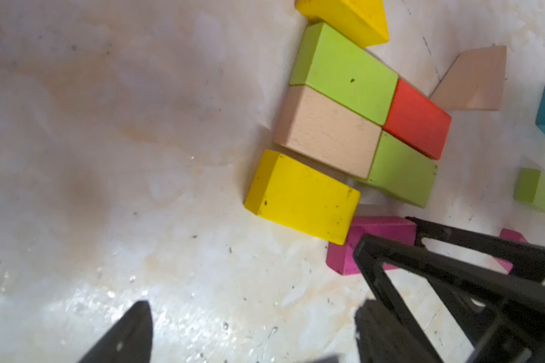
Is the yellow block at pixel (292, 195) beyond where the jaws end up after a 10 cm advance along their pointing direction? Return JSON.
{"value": false}
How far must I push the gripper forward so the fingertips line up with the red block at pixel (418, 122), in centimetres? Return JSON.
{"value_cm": 11.1}
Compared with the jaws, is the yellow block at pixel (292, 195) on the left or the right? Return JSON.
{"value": "right"}
